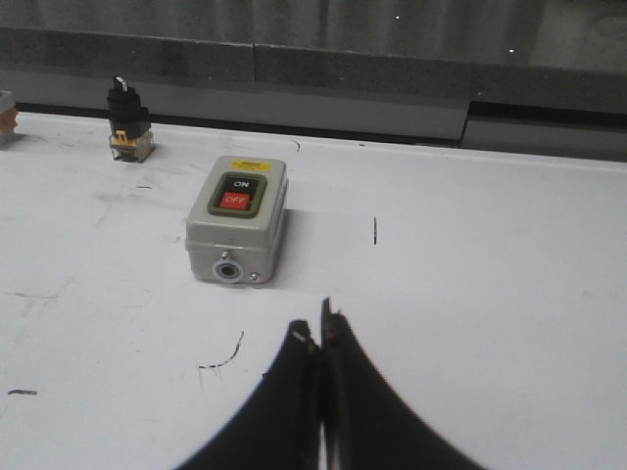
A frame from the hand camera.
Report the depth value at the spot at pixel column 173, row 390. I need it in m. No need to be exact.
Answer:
approximately 0.26 metres
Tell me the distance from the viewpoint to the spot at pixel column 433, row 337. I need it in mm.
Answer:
approximately 304 millimetres
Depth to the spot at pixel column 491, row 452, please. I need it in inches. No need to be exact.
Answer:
approximately 10 inches
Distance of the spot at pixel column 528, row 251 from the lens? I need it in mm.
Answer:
approximately 382 millimetres
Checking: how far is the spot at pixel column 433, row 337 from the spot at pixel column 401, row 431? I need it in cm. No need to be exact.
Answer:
approximately 25 centimetres
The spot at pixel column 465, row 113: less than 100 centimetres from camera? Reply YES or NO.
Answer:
YES
